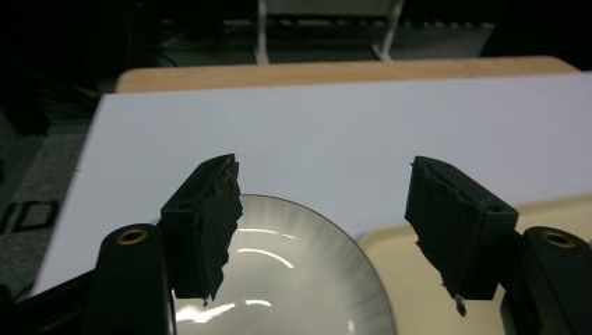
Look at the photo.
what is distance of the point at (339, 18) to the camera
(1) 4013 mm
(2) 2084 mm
(2)

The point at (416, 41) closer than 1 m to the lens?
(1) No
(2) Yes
(1)

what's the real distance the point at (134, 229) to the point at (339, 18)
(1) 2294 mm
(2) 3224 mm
(1)

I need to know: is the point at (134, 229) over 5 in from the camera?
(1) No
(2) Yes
(1)

